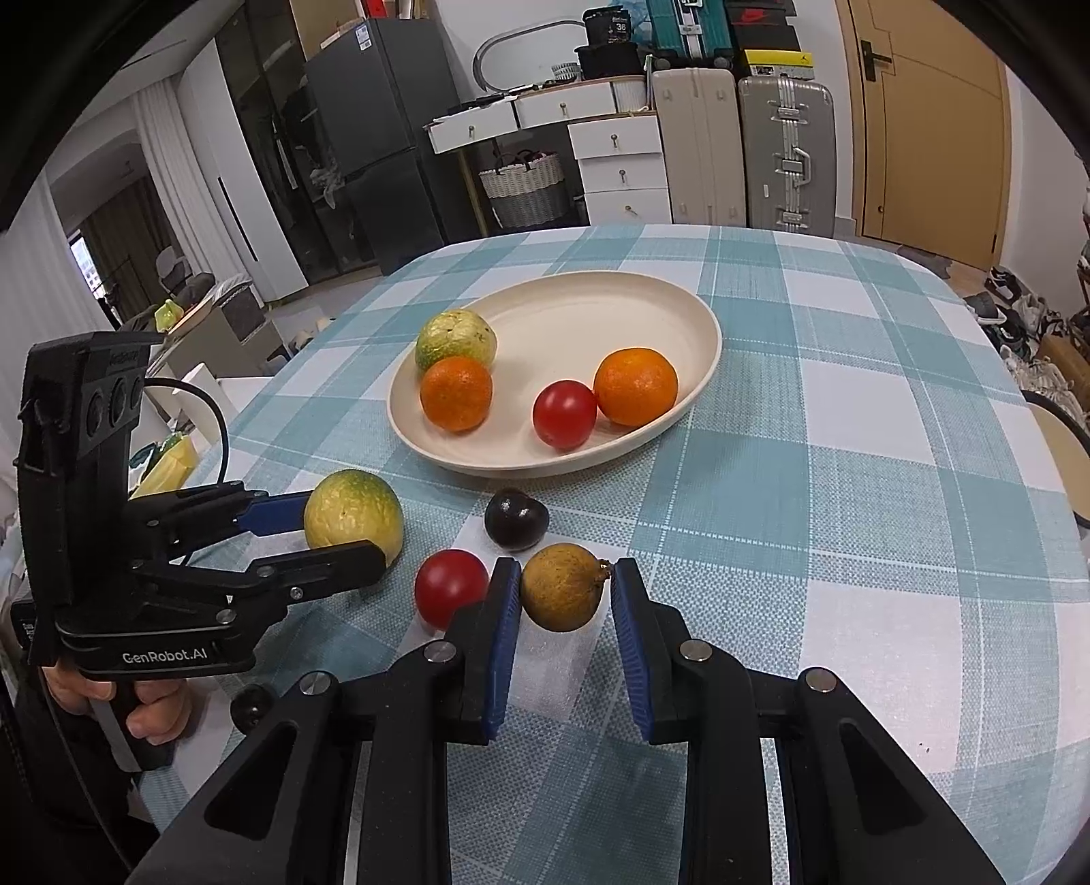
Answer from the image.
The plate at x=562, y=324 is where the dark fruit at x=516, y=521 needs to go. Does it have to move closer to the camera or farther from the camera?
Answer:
farther
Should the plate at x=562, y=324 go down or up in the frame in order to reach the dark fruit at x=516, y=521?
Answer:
down
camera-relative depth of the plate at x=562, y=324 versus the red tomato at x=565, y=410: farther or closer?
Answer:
farther
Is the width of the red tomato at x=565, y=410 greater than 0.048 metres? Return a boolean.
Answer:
False
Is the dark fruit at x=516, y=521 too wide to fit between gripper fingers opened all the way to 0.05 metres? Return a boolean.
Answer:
False
